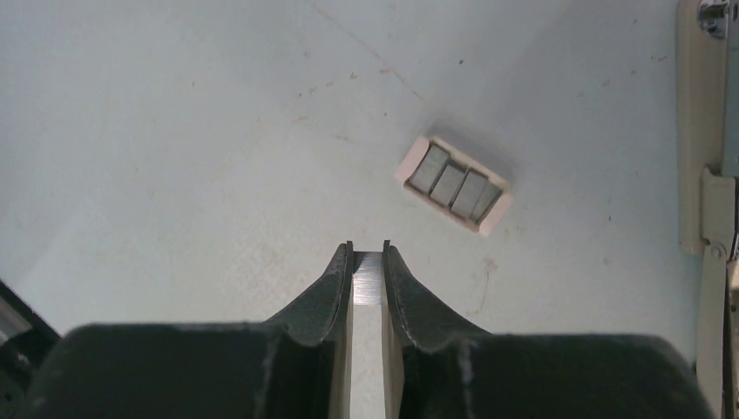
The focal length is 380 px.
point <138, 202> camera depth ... 261 millimetres
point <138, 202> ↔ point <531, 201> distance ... 262 millimetres
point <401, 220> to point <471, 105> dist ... 82 millimetres
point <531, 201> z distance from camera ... 230 millimetres
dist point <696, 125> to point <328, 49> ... 214 millimetres
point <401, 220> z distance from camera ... 241 millimetres
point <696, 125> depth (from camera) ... 205 millimetres
